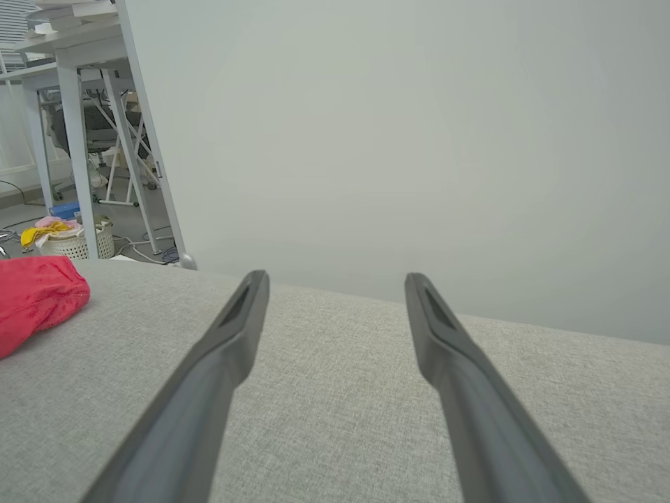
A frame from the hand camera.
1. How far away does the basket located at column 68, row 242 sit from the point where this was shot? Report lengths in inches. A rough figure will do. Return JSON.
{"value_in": 50}
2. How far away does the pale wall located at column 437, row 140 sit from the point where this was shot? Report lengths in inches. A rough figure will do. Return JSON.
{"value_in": 19}
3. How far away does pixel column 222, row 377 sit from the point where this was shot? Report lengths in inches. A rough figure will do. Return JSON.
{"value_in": 3}
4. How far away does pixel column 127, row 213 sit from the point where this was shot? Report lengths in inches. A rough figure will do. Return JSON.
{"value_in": 83}
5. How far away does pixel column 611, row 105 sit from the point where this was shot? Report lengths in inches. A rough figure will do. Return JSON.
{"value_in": 15}
